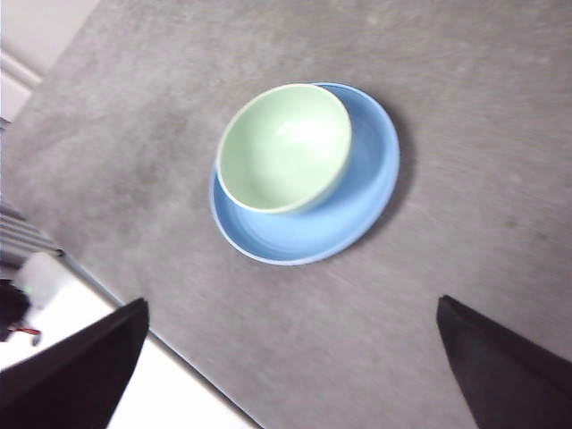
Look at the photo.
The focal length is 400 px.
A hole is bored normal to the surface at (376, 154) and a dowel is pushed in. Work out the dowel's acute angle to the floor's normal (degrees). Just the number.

15

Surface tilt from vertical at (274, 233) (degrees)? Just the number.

78

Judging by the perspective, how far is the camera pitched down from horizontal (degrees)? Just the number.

59

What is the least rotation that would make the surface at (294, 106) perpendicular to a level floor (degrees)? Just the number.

22

